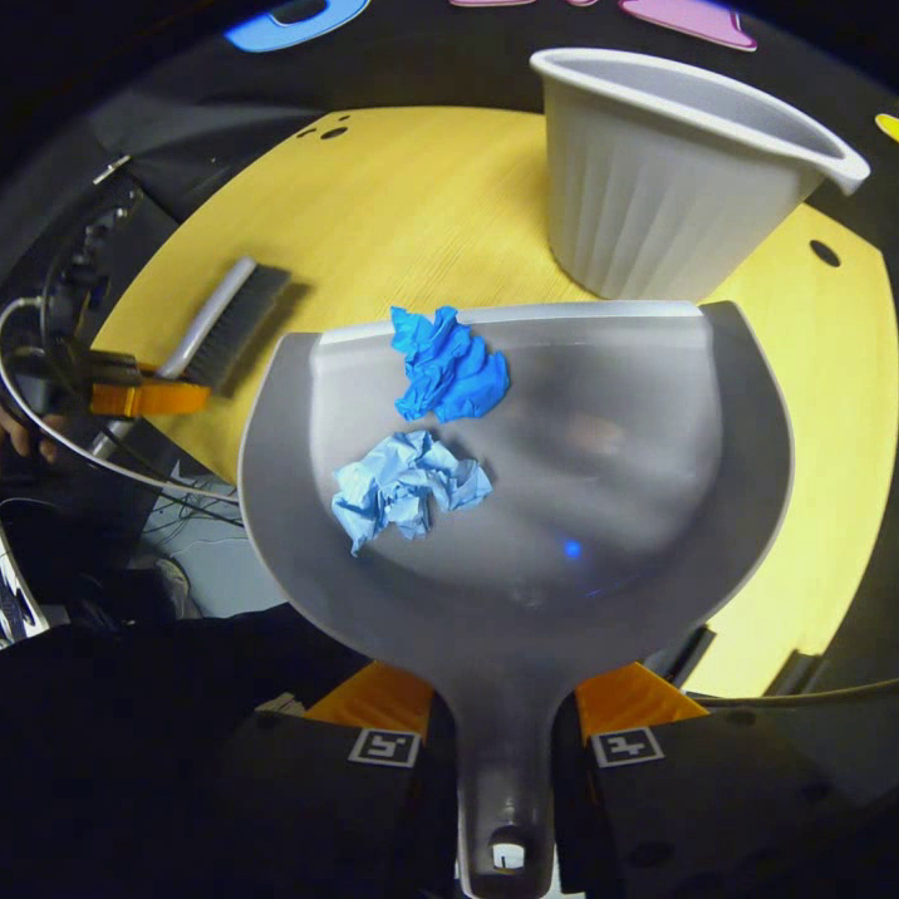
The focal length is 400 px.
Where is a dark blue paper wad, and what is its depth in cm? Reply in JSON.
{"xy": [450, 366], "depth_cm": 15.1}
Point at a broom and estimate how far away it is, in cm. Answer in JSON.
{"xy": [229, 318], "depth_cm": 17.5}
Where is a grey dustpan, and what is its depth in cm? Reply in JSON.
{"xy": [609, 510], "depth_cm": 14.3}
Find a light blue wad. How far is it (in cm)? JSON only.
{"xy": [402, 482], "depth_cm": 14.9}
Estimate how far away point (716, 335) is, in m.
0.14
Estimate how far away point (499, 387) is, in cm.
15.3
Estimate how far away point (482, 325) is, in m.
0.15
